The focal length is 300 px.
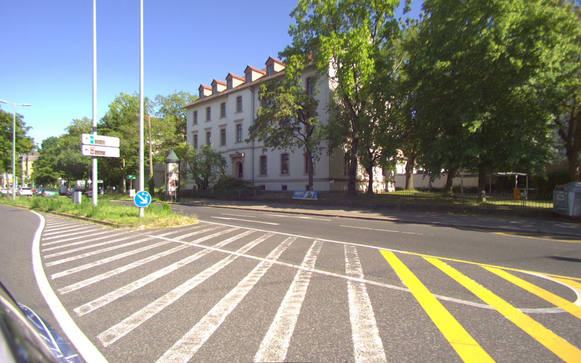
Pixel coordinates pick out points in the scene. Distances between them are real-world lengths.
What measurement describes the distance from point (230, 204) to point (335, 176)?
10.8 meters

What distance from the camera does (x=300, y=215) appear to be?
60.6ft

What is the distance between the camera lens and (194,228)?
10.7 m

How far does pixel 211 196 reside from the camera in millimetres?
34605

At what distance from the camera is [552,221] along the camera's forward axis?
1290 centimetres

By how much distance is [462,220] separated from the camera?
13790 millimetres

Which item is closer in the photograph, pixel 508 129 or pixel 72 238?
pixel 72 238

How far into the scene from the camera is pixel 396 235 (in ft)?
31.4

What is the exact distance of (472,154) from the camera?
1477 cm

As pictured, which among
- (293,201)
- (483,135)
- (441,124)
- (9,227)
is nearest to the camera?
(9,227)

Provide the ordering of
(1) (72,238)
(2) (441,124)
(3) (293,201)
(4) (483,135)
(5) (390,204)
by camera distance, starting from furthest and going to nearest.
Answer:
(3) (293,201) → (5) (390,204) → (2) (441,124) → (4) (483,135) → (1) (72,238)

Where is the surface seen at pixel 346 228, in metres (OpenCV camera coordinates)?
(2.27, 1.76, 11.33)

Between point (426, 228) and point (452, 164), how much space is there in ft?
20.6

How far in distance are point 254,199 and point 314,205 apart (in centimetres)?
797

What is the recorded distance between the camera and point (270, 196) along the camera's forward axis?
30.3 meters

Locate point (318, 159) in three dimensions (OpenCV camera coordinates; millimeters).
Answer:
(3277, -2014, 30545)

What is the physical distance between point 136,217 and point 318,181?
20773 millimetres

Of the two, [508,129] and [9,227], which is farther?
[508,129]

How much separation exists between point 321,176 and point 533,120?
17880mm

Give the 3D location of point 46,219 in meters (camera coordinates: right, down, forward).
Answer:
(-11.32, 1.80, 14.28)

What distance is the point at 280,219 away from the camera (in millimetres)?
15410

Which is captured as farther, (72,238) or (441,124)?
(441,124)

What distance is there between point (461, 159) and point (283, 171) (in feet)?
67.9
